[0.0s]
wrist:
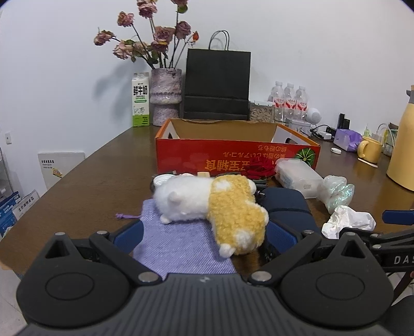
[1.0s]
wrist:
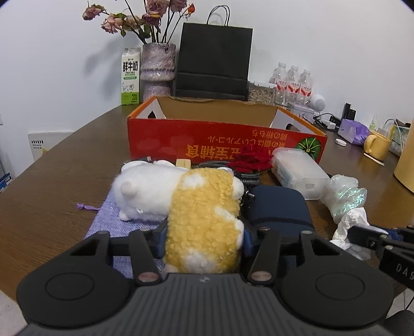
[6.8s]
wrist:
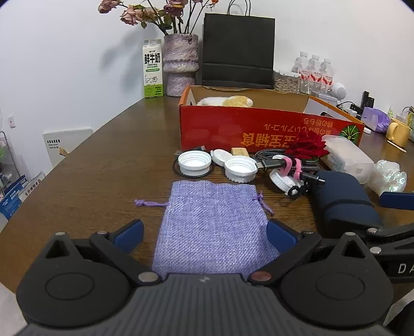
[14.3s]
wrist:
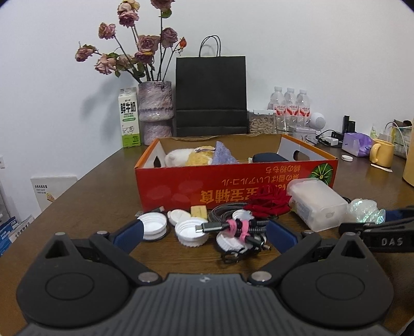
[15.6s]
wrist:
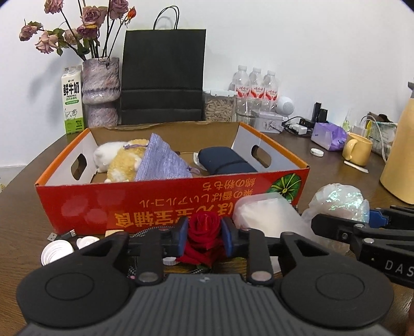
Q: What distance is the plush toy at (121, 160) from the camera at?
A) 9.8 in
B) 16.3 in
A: A
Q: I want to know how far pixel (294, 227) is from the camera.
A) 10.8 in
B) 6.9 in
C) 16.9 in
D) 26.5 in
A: B
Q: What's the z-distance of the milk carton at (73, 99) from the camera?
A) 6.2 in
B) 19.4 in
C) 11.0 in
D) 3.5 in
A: B
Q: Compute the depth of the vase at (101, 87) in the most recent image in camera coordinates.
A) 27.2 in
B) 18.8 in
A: B
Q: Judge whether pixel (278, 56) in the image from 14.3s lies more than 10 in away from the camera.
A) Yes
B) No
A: A
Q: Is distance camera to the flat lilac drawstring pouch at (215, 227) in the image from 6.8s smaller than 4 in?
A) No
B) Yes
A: A
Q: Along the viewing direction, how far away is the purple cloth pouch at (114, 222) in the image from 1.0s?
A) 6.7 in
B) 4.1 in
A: A
